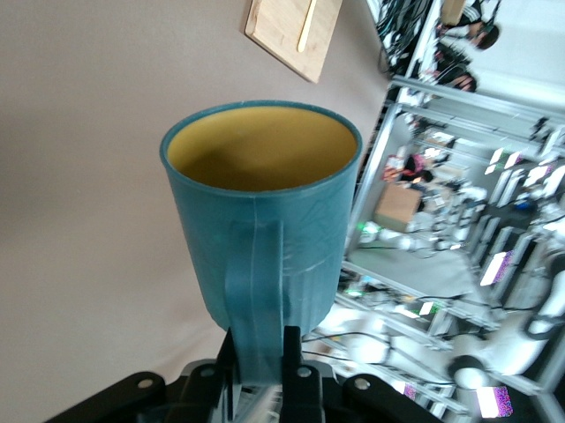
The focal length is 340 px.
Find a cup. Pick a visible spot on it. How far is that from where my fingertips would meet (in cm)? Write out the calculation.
Where the fingertips would meet: at (263, 344), depth ≈ 16.4 cm
Cup: at (261, 172), depth ≈ 17.5 cm
Ahead = object depth − fingertip depth = 17.5 − 16.4 = 1.1 cm
Right of the fingertips ≈ -0.2 cm
Down from the fingertips ≈ -8.4 cm
Total distance = √(ahead² + right² + down²) = √(1.1² + (-0.2)² + (-8.4)²) = 8.5 cm
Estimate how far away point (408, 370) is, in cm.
114.2
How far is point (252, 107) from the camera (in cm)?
15.9
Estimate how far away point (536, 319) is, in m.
0.881
